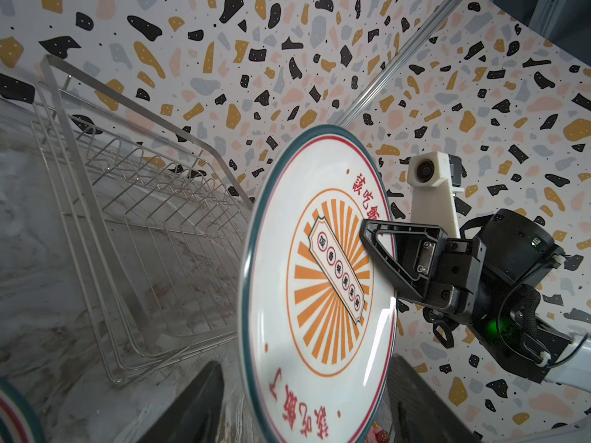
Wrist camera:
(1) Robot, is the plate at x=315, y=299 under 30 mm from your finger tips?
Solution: Nope.
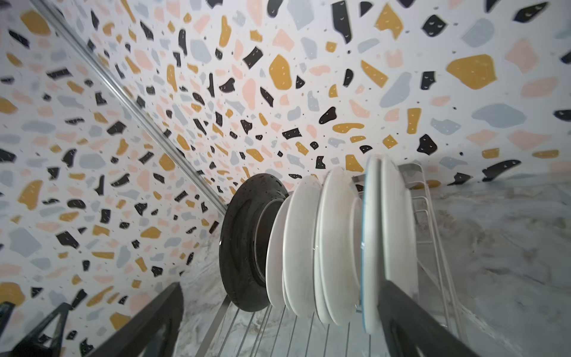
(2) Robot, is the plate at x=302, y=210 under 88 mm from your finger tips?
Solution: Nope.
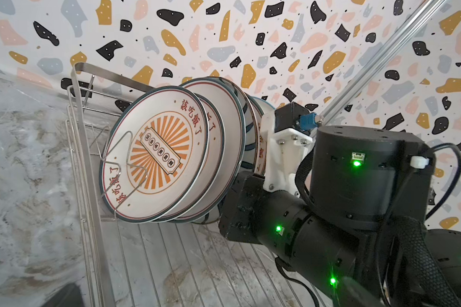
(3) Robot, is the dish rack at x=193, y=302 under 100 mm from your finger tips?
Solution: Nope.
